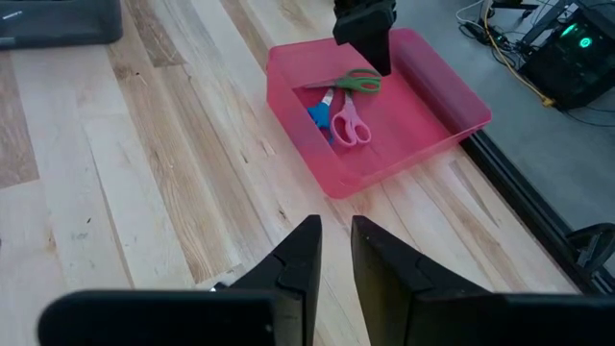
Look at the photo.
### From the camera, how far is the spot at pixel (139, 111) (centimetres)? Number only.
35

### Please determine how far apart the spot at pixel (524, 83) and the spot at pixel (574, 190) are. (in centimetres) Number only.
98

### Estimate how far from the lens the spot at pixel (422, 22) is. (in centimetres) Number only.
252

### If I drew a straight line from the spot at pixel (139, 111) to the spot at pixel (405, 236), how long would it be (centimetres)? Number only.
33

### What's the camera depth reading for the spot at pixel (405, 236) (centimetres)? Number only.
36

